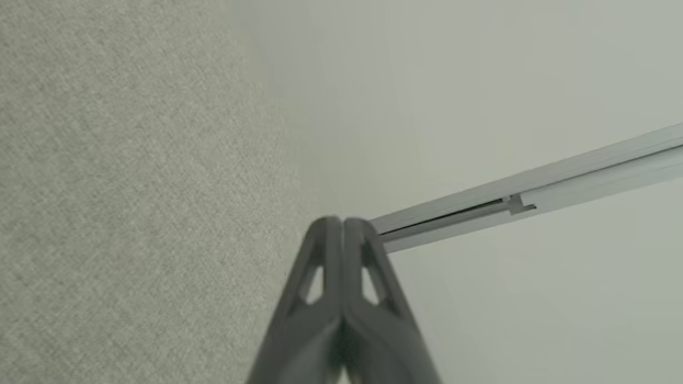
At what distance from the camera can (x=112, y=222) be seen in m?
0.206

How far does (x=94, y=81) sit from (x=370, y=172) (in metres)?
0.549

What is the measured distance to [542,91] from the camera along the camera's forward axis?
66.8cm

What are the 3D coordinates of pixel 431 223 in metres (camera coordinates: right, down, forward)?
(0.135, 0.044, 0.789)

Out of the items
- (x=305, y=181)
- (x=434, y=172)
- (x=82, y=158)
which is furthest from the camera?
(x=434, y=172)

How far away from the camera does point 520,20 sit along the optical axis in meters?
0.632

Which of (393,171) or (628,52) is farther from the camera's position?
(393,171)

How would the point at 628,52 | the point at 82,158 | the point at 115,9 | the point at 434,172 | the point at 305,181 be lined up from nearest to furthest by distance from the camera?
1. the point at 82,158
2. the point at 115,9
3. the point at 305,181
4. the point at 628,52
5. the point at 434,172

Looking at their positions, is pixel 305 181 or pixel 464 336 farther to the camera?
pixel 464 336

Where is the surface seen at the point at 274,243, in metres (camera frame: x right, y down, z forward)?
(-0.038, 0.029, 0.314)

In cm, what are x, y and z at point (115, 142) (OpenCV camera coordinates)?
(-9.1, -2.1, 22.2)

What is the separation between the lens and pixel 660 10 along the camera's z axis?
23.82 inches

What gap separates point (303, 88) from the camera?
0.710 metres

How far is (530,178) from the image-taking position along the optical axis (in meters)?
0.723

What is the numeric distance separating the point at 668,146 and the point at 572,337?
12.29 inches

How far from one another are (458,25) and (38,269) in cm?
57.5

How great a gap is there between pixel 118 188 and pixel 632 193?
0.681m

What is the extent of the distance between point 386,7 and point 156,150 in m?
0.474

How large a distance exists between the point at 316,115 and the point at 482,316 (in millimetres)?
404

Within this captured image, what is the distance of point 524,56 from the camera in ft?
2.132

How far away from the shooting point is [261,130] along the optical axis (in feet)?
1.172

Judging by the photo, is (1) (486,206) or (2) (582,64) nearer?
(2) (582,64)

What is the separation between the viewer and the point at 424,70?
67.6 centimetres
